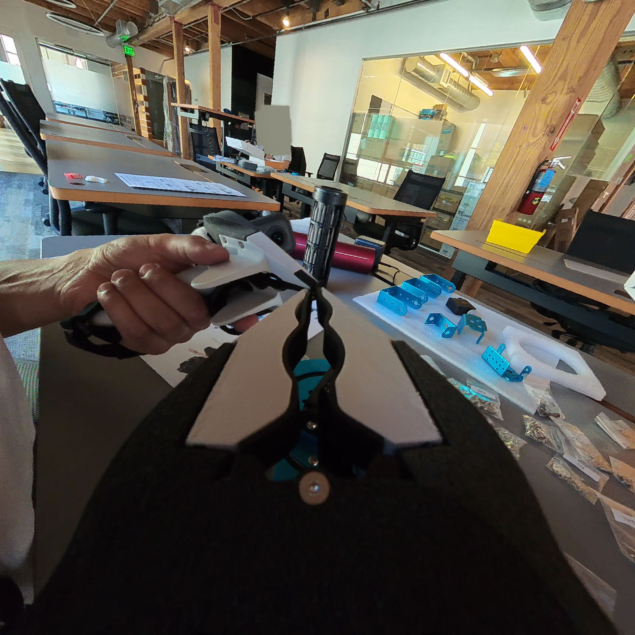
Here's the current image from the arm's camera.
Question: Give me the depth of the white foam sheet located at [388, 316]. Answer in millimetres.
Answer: That's 480mm.

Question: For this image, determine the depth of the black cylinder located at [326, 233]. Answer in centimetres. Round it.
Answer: About 45cm.

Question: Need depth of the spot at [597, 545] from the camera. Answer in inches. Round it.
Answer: It's about 9in away.

